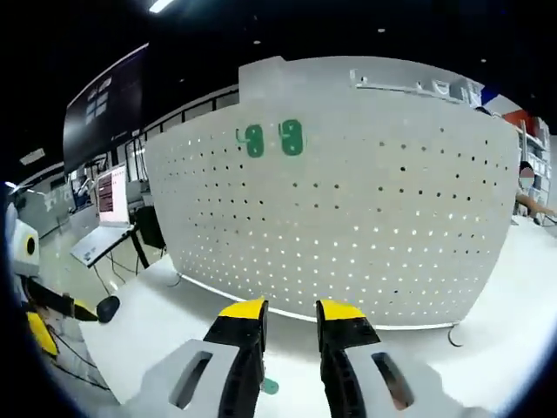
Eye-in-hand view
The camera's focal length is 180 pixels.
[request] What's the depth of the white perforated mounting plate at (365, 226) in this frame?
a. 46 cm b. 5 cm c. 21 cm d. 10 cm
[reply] c
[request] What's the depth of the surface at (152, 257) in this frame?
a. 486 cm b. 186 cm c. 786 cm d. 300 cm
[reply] b
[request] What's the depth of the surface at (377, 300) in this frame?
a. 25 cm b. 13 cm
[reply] a
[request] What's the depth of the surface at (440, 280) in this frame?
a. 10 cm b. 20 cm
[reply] b
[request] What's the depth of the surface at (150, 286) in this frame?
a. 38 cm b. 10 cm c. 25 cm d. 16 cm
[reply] a
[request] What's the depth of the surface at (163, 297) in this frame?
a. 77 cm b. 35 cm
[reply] b
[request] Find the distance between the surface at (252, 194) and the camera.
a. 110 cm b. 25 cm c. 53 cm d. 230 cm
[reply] b
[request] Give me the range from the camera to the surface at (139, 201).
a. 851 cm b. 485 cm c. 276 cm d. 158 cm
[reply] c
